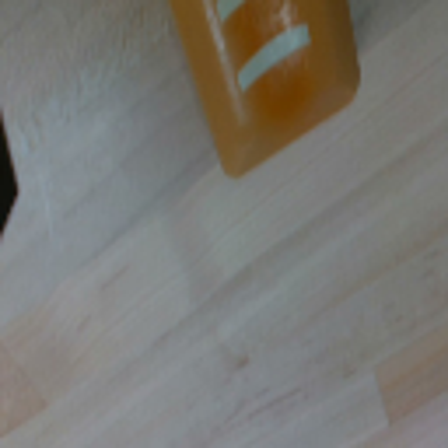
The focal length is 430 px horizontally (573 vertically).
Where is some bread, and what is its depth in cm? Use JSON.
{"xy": [267, 75], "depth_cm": 12.3}
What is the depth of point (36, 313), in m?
0.173
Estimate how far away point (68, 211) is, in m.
0.157
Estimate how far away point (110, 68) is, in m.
0.139
